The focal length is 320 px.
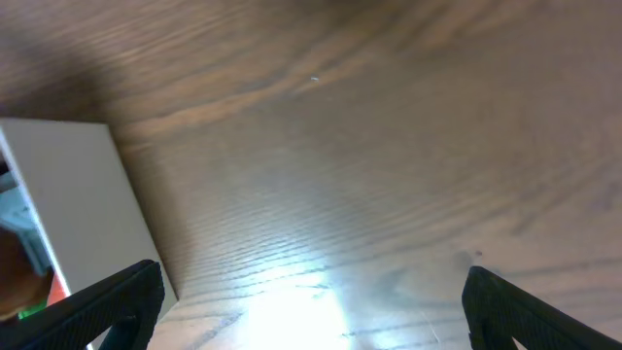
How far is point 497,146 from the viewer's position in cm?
27.0

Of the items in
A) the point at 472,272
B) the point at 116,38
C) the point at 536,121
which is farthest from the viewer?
the point at 116,38

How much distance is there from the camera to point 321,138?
0.928ft

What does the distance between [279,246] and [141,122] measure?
0.572 feet

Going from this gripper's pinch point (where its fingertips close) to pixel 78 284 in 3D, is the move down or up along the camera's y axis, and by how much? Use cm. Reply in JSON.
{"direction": "down", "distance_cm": 4.0}

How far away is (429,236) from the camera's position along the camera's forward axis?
0.930 ft

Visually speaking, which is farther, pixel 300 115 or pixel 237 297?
pixel 237 297

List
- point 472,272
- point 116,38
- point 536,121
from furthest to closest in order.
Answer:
point 116,38, point 536,121, point 472,272

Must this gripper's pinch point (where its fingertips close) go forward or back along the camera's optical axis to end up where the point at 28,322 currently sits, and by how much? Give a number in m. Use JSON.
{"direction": "back", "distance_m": 0.032}

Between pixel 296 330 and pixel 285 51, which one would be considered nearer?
pixel 285 51

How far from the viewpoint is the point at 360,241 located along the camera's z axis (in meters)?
0.289

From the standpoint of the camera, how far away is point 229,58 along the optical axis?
283mm

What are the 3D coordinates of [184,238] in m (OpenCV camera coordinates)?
(-0.120, 0.063, 0.304)

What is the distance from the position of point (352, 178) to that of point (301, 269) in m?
0.098

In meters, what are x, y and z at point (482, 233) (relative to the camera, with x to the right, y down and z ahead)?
(0.155, 0.054, 0.279)

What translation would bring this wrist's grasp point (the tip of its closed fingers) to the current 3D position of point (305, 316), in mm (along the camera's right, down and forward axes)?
(-2, 102, 206)

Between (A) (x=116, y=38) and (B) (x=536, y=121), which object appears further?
(A) (x=116, y=38)

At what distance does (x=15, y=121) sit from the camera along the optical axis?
0.210 m

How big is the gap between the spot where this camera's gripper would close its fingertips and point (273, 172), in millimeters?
201

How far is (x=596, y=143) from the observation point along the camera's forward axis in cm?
26.3

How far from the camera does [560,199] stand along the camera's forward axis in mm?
270

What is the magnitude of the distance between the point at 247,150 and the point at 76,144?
0.449 feet

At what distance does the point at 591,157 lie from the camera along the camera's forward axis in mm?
265

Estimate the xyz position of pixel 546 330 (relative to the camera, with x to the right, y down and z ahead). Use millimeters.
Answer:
(47, 31, 61)

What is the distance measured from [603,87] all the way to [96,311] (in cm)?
36.2

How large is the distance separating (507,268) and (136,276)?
0.303m

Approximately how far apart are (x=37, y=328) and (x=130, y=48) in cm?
29.2
